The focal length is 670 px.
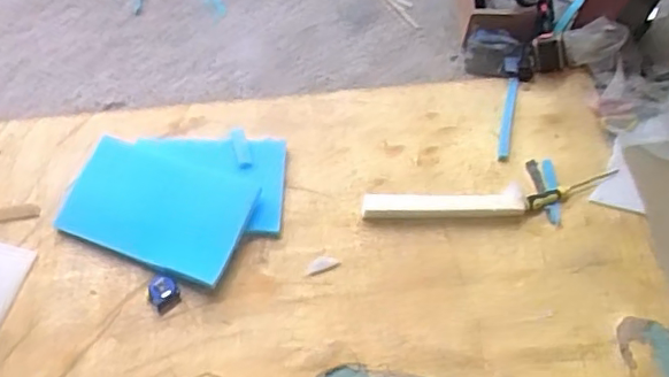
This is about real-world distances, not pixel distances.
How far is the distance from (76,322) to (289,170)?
537 millimetres

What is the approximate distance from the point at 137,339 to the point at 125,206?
0.304m

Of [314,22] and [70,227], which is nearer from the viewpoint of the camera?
[70,227]

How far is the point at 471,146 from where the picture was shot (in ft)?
4.881

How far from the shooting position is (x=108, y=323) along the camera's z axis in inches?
51.79

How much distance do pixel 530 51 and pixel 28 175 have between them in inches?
45.75

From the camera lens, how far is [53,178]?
1488 millimetres

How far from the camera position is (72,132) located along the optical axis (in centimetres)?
155.2

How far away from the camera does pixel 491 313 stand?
4.392ft

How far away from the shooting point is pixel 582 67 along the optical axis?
61.35 inches

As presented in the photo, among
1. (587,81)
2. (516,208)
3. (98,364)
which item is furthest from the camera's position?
(587,81)

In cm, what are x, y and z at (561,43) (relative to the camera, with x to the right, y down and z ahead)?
(52.0, -33.3, 153.5)

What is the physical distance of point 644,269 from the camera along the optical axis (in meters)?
1.373

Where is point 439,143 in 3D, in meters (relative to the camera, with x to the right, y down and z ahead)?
(0.236, -0.102, 1.505)

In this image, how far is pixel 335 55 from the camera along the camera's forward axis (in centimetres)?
163.8

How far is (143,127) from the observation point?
1550 millimetres

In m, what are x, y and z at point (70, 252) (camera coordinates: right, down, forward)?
(-0.547, 0.132, 1.390)

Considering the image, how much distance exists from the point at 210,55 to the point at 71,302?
68.4 cm

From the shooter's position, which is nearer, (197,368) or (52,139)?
(197,368)

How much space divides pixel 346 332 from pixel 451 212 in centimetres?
33.9

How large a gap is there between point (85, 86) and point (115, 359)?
740mm

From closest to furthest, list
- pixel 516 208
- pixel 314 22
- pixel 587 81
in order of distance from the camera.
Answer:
1. pixel 516 208
2. pixel 587 81
3. pixel 314 22

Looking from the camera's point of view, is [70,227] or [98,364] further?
[70,227]
